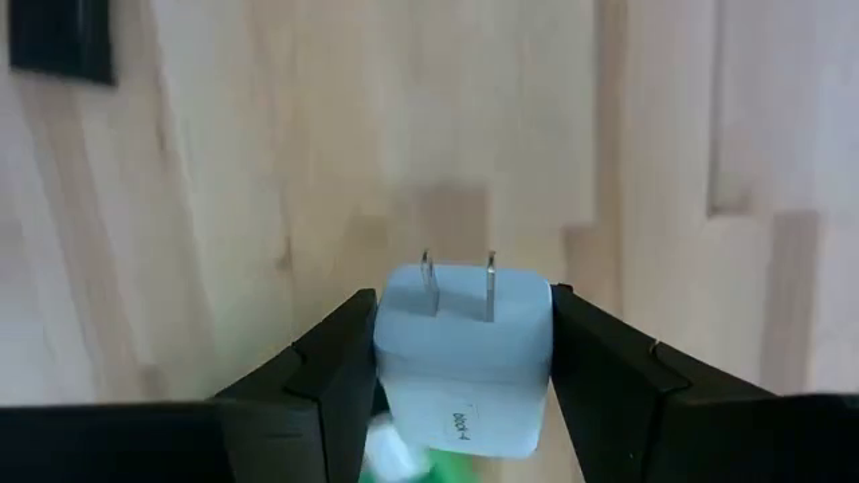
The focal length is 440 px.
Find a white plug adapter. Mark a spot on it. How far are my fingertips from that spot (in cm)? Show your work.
Where the fingertips would meet: at (469, 311), depth ≈ 10.9 cm
White plug adapter: at (463, 315), depth ≈ 9.2 cm
Ahead = object depth − fingertip depth = 9.2 − 10.9 = -1.7 cm
Right of the fingertips ≈ -0.3 cm
Down from the fingertips ≈ -0.2 cm
Total distance = √(ahead² + right² + down²) = √((-1.7)² + (-0.3)² + (-0.2)²) = 1.7 cm
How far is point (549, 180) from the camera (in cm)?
17.9
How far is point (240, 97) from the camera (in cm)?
18.5
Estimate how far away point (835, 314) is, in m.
0.18
